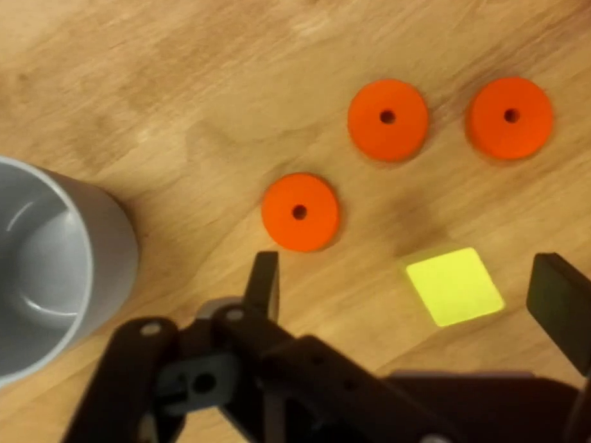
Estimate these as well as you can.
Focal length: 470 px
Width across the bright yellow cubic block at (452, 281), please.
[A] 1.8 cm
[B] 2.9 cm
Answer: B
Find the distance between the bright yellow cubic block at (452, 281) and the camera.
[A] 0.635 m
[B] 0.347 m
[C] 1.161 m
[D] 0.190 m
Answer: D
